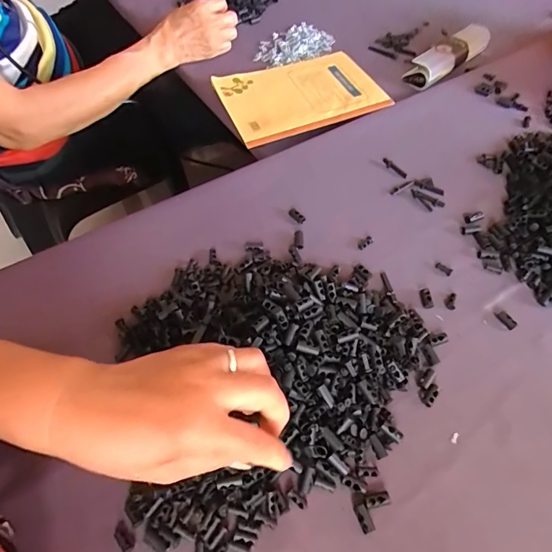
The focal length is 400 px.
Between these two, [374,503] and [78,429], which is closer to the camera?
[78,429]

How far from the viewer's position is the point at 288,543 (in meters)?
0.281

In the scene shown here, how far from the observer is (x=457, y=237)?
425mm

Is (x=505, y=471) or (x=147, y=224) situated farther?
(x=147, y=224)

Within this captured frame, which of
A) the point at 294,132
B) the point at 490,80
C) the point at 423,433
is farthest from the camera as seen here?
the point at 490,80

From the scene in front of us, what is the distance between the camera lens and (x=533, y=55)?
2.056 ft

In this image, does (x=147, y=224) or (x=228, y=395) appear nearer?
(x=228, y=395)

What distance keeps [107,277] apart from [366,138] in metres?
0.344

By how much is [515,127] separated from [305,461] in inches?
19.57

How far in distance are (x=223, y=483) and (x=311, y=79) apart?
1.735 feet

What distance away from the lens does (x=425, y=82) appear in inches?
22.93

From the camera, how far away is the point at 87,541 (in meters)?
0.275

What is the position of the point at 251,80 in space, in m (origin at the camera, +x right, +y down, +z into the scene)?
(-0.035, -0.276, 0.572)

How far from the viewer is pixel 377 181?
464 millimetres

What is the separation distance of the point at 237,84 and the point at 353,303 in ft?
1.252

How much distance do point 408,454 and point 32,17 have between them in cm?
77.9

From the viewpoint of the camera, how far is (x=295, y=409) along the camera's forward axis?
0.307m

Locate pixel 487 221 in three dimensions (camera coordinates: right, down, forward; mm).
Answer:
(227, -59, 435)

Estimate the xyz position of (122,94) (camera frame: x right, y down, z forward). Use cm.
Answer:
(-21.4, -25.4, 56.5)

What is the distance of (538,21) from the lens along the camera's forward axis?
708 millimetres

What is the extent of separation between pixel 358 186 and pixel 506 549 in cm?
34.8

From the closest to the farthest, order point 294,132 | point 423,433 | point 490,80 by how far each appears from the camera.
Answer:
point 423,433 → point 294,132 → point 490,80

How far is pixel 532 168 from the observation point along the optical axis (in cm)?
46.2
